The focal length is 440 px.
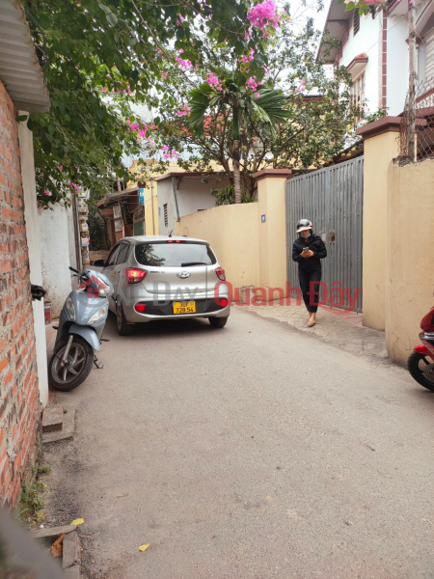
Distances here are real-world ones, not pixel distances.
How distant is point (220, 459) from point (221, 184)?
1443 centimetres

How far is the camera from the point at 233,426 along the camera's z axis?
3752 millimetres

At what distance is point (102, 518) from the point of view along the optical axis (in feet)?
8.52

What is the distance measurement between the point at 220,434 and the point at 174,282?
3511 mm

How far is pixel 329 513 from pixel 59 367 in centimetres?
317

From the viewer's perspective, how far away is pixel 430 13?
11.9m

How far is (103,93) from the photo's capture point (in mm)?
6574

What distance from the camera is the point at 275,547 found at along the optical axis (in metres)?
2.29

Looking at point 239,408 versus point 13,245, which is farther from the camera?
point 239,408

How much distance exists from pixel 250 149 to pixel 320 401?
10626 mm

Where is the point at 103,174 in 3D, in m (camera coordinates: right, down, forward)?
(-2.19, -2.23, 8.56)

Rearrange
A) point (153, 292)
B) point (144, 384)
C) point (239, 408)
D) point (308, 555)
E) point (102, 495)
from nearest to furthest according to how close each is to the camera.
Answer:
point (308, 555) < point (102, 495) < point (239, 408) < point (144, 384) < point (153, 292)

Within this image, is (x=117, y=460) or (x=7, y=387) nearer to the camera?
(x=7, y=387)

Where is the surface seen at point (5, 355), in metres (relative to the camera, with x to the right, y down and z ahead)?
(-1.15, 0.36, 2.40)

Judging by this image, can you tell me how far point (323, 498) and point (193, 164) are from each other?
13853 millimetres

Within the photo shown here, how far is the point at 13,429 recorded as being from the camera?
2465 millimetres

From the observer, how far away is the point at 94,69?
425 cm

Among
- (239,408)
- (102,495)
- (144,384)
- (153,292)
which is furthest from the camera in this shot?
(153,292)

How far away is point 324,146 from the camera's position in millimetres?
12031

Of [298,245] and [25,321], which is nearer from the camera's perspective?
[25,321]

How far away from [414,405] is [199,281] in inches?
147

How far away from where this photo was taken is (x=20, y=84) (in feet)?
9.92

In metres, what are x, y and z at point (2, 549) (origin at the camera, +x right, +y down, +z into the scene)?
(-0.53, 0.64, 1.09)
